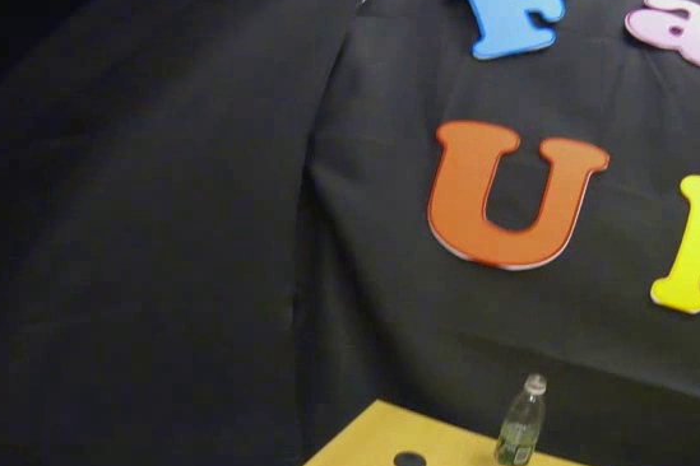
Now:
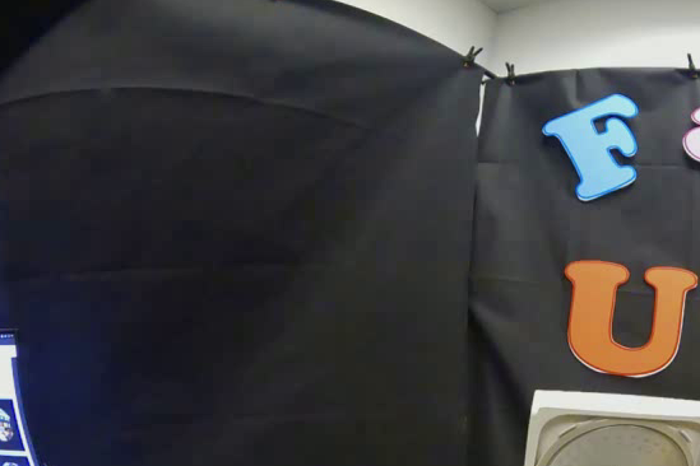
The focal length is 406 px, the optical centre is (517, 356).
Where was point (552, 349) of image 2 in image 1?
[407, 225]
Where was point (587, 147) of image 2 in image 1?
[500, 6]
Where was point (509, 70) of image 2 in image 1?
out of view
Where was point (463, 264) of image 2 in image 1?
[311, 125]
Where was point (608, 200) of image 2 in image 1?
[512, 61]
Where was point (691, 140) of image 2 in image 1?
[637, 19]
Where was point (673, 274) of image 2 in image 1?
[578, 149]
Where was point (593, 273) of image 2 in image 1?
[473, 136]
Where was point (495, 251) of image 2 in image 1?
[354, 110]
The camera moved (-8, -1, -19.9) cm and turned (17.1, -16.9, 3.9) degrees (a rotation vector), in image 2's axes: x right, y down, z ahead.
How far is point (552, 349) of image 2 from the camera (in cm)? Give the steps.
Match in image 1: (407, 225)
Lens distortion: too large to triangulate
Estimated depth: about 98.8 cm
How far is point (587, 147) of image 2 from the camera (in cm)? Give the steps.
Match in image 1: (500, 6)
Lens distortion: too large to triangulate
Estimated depth: about 93.6 cm
